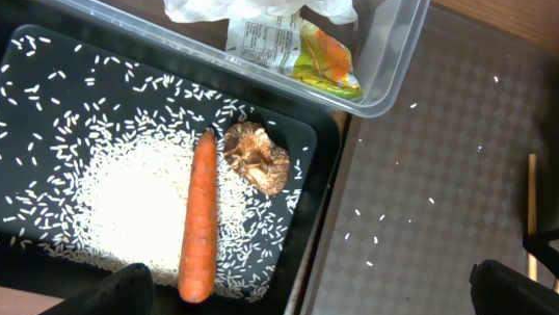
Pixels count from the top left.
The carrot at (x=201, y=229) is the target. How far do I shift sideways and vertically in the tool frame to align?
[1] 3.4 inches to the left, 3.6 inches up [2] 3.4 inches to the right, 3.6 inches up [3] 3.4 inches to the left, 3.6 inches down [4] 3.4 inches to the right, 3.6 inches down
3
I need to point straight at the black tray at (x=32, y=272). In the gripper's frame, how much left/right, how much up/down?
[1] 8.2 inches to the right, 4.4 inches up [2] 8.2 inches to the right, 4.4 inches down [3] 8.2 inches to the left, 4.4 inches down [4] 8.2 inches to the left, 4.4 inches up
3
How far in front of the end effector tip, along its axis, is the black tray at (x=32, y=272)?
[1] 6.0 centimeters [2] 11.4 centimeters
2
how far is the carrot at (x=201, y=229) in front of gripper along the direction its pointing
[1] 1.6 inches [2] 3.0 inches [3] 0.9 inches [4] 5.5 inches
4
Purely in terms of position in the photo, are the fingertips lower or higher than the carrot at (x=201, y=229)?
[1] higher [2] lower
2
